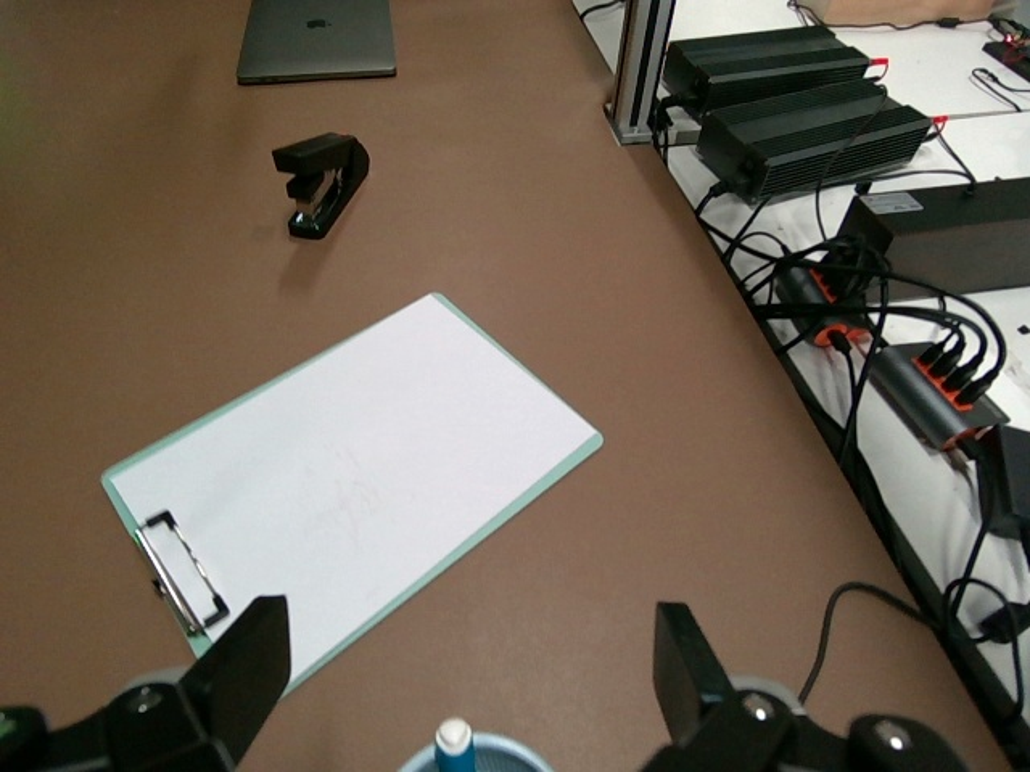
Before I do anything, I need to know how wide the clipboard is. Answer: 12 inches.
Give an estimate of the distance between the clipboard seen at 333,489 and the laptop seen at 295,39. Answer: 29 inches.
